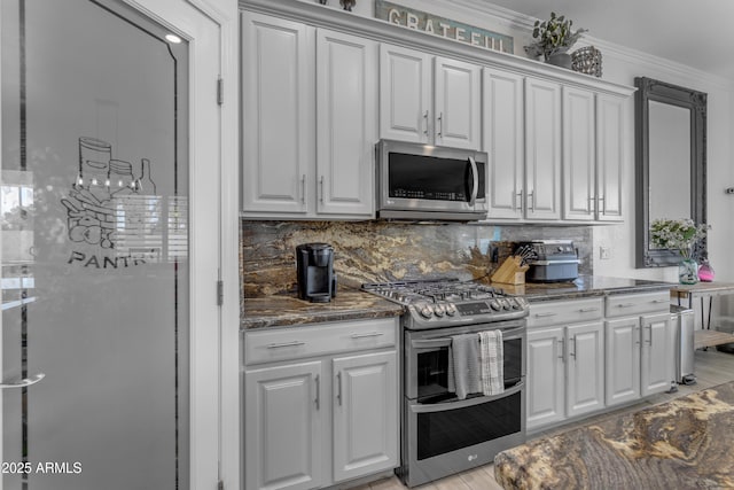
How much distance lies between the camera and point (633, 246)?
12.7ft

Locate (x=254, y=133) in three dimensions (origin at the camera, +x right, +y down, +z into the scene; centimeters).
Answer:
(-60, -59, 202)

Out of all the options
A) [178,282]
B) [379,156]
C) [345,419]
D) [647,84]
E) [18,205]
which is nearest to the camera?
[18,205]

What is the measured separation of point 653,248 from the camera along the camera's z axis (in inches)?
153

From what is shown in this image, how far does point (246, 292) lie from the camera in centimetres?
233

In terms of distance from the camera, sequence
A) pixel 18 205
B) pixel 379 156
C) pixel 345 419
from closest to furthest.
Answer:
pixel 18 205 < pixel 345 419 < pixel 379 156

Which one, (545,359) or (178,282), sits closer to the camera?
(178,282)

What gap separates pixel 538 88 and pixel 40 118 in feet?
9.58

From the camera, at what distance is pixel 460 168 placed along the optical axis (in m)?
2.48

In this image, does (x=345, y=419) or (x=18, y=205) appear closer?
(x=18, y=205)

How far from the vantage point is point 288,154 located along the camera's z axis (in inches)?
82.5

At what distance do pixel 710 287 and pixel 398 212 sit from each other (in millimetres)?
3292

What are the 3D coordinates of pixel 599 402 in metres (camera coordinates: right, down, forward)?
(1.63, 1.10, 2.68)

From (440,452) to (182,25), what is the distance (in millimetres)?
2290

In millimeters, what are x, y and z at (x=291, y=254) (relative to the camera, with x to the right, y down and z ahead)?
(-485, 59, 2469)

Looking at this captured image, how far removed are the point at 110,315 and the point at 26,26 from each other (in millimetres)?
819

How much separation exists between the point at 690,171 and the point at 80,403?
5498 millimetres

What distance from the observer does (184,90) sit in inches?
57.4

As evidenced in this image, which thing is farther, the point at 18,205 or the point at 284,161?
the point at 284,161

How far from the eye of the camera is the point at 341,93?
7.26 feet

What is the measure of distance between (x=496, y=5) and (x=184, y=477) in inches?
143

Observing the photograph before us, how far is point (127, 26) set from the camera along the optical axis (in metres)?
1.26

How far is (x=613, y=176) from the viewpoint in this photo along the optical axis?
3.18 metres
